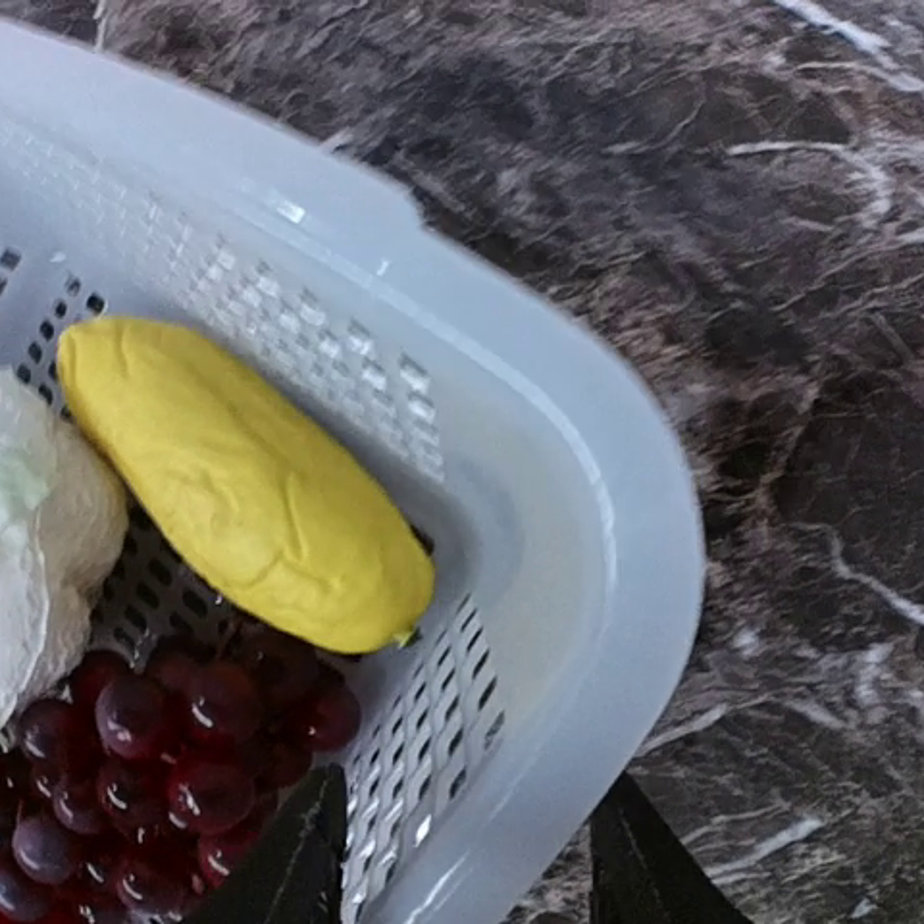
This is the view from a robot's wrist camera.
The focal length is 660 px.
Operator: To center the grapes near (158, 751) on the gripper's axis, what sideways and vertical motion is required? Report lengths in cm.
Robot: left by 6.8, down by 2.4
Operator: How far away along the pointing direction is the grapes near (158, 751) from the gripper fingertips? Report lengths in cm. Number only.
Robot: 2.3
